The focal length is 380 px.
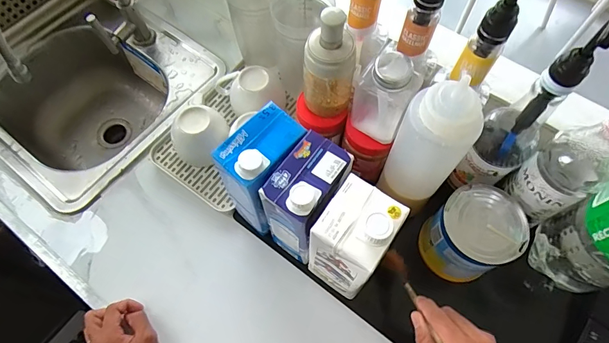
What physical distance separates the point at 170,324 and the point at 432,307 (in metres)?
0.34

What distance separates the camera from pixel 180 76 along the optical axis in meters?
0.69

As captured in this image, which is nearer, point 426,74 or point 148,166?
point 426,74

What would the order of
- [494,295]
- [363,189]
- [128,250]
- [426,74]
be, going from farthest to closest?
[494,295]
[128,250]
[426,74]
[363,189]

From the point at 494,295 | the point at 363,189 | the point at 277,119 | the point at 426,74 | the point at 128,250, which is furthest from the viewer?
the point at 494,295

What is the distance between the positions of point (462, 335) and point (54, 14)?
84.2cm

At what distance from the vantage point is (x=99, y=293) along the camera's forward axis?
0.53 metres

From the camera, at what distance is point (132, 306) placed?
1.682 ft

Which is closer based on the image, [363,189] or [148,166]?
[363,189]

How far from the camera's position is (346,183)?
389mm

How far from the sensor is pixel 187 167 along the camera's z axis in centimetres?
61.0

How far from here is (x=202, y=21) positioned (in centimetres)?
73.6

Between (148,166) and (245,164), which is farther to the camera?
(148,166)

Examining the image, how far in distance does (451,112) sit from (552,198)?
18.5 cm

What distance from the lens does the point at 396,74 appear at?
15.96 inches

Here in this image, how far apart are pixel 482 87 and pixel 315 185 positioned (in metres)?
0.25

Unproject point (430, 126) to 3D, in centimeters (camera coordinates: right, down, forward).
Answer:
(12.5, -4.4, 38.3)

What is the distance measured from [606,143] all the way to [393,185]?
0.23 meters

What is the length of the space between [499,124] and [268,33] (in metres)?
0.38

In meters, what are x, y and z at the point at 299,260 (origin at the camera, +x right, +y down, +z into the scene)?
(-0.007, 0.124, 0.538)

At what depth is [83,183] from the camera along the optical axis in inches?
23.31

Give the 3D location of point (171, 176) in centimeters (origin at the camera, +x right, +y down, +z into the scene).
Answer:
(-20.7, 0.9, 60.0)

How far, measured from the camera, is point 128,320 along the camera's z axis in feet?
1.64
